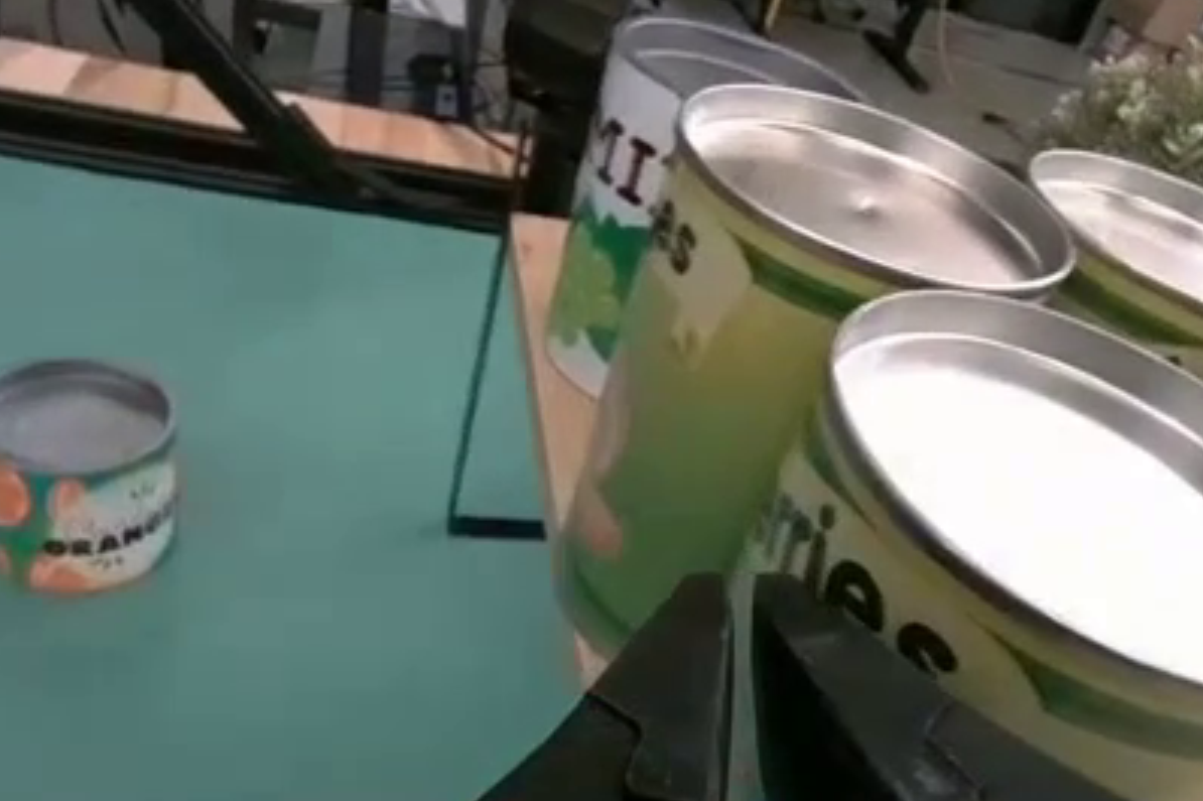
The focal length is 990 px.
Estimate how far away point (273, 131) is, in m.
0.532
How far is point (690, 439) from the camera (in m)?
0.159
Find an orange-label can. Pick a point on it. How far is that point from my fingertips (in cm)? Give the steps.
Where the fingertips would meet: at (759, 627), depth: about 10.9 cm
Orange-label can: at (71, 479), depth: about 31.1 cm
Ahead = object depth - fingertip depth = 31.1 - 10.9 = 20.2 cm
Right of the fingertips: about -19.9 cm
Down from the fingertips: about -1.2 cm
Distance = sqrt(ahead^2 + right^2 + down^2) = sqrt(20.2^2 + (-19.9)^2 + (-1.2)^2) = 28.4 cm
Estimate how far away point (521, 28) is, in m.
0.519
